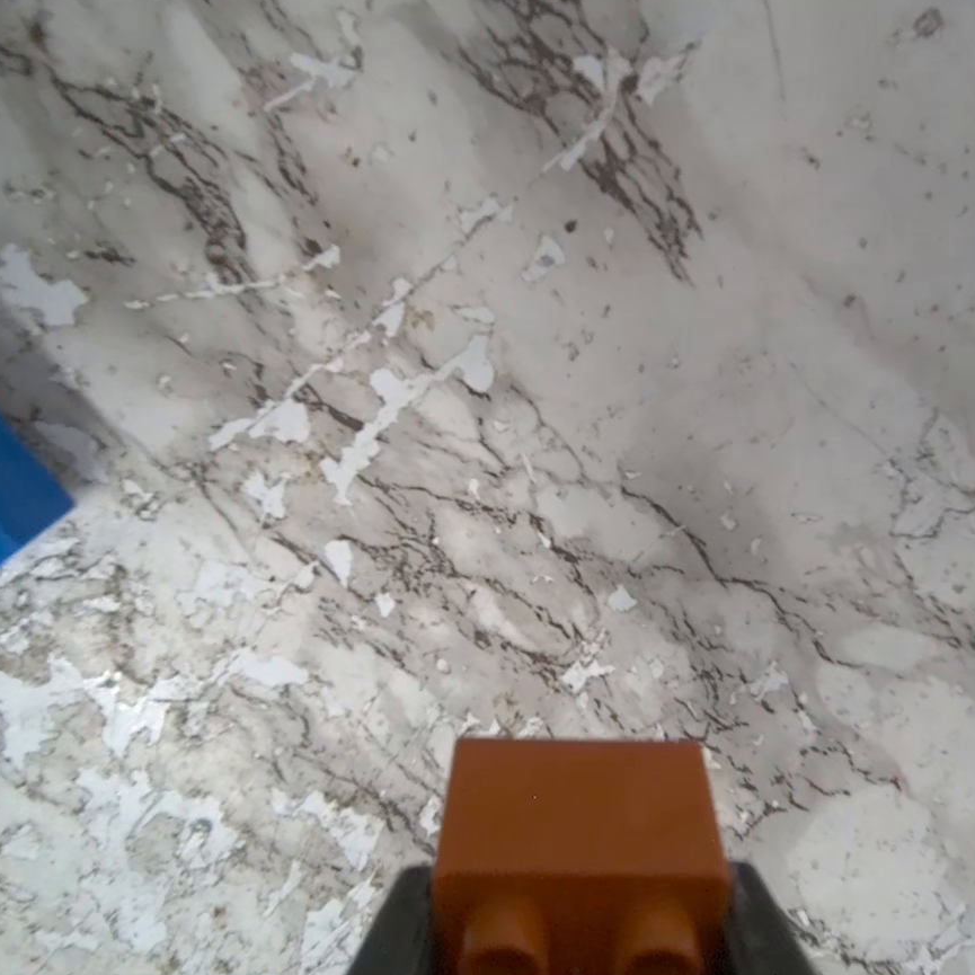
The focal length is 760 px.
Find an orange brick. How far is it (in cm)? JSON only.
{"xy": [578, 871], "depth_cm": 7.5}
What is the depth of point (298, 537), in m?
0.159
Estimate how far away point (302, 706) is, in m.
0.168
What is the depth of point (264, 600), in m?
0.160
